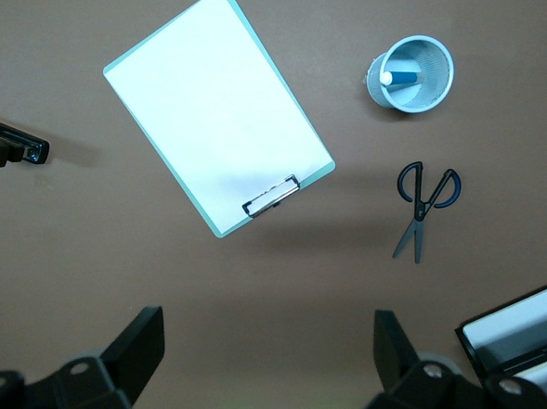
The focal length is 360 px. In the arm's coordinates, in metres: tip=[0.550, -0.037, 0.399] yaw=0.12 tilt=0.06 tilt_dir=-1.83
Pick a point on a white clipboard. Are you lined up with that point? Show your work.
White clipboard: at (201, 86)
Where the gripper would land: (291, 183)
Gap right in the image ≈ -0.129 m
Gap up in the image ≈ 0.148 m
Image right, in the arm's axes = (cos(yaw), sin(yaw)) = (cos(0.12), sin(0.12)) = (0.993, 0.120)
Image up, in the arm's axes = (-sin(yaw), cos(yaw)) = (-0.120, 0.993)
Move = gap right × image right + gap up × image up = -0.129 × (0.993, 0.120) + 0.148 × (-0.120, 0.993) = (-0.146, 0.131) m
Target = tip + move = (0.550, -0.037) + (-0.146, 0.131) = (0.404, 0.094) m
Distance to move = √((-0.146)² + 0.131²) = 0.196 m
Lined up (within 0.02 m)? 0.196 ≥ 0.02, so no
